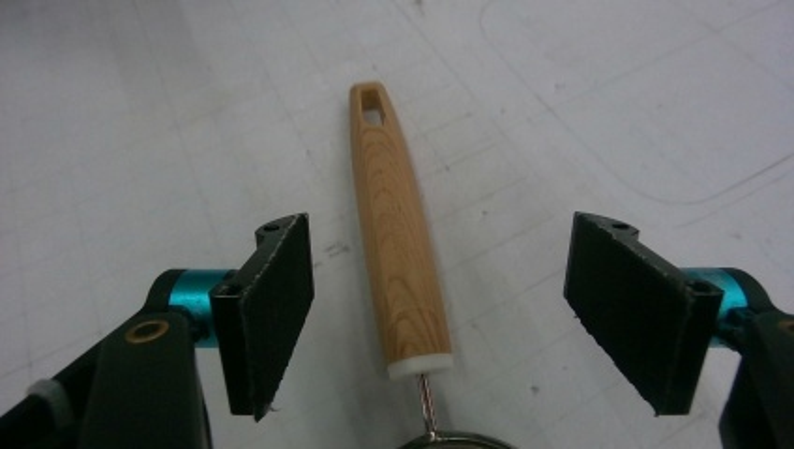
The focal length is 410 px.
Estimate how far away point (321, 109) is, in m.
0.187
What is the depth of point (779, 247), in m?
0.149
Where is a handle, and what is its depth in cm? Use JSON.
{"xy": [401, 266], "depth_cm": 13.0}
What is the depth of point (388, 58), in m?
0.200
